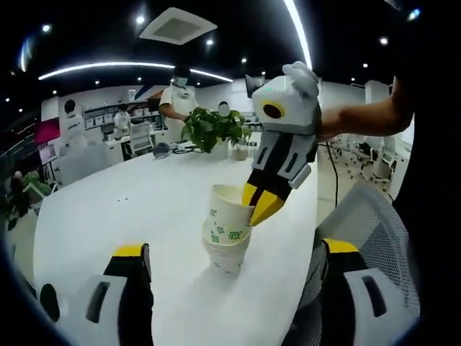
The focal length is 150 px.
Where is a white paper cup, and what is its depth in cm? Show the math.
Location: (226, 226)
Opposite edges: (208, 212), (249, 219)
Size in the image = sqrt((249 - 208)^2 + (219 - 212)^2) = 42 px
True size: about 5.4 cm
Depth = focal length * true size / size in the image = 150 * 5.4 / 42 = 19.3 cm
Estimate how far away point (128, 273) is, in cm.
5.2
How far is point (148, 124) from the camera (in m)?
2.673
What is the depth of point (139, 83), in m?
4.087
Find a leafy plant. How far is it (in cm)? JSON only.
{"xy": [207, 127], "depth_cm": 74.6}
